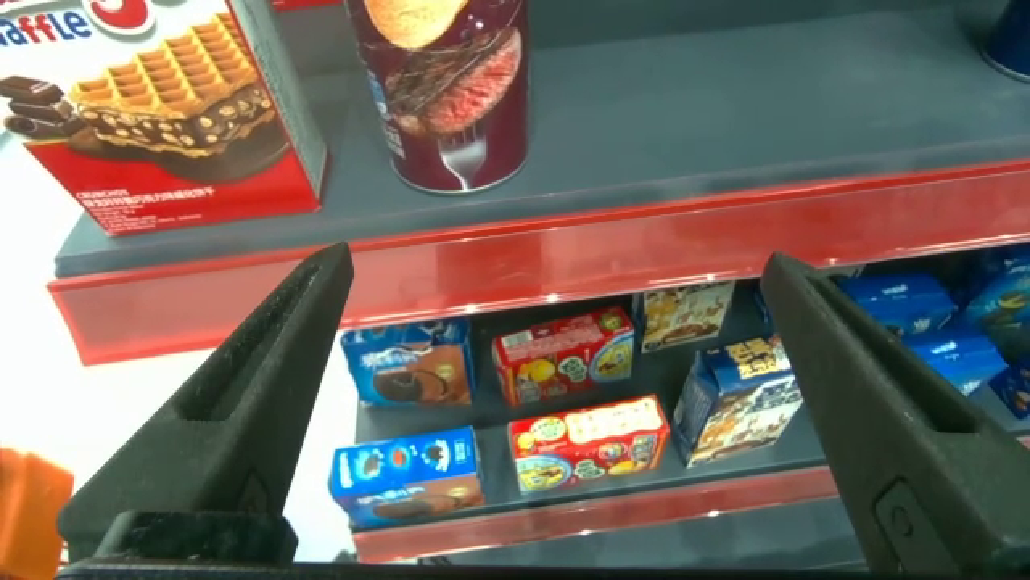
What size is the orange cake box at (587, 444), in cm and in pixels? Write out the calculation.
Actual size ≈ 13.2 cm
Edges: (514, 458), (668, 429)
Apparent size = √((668 - 514)² + (458 - 429)²) = 157 px
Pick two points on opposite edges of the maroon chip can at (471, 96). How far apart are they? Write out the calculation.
Actual size ≈ 5.6 cm
Edges: (374, 96), (527, 96)
Apparent size = 527 - 374 = 153 px
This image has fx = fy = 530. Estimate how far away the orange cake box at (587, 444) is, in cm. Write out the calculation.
Distance = focal length · actual size / apparent size = 530 · 13.2 / 157 = 44.6 cm
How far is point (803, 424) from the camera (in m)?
0.511
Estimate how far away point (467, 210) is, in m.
0.208
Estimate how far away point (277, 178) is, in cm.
19.6
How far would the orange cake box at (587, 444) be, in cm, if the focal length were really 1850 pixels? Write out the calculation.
Distance = focal length · actual size / apparent size = 1850 · 13.2 / 157 = 155.5 cm
